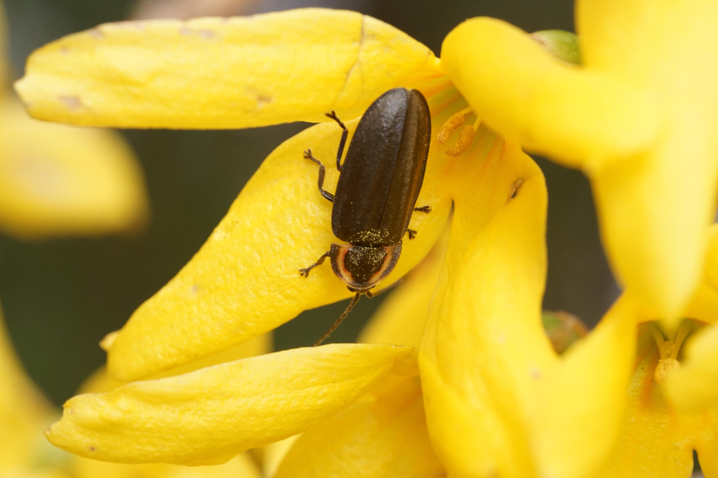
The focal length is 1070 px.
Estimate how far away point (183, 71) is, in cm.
6.1
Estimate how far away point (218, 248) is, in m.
0.07
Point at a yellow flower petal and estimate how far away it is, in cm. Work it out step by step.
Location: (222, 71)
Edges: (16, 86), (435, 57)
Span in pixels = √((435 - 16)² + (86 - 57)²) = 420 px
Physical span ≈ 2.4 cm
Depth = focal length × physical span / span in pixels = 1070 × 2.4 / 420 = 6.1 cm
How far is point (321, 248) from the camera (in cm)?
7.0
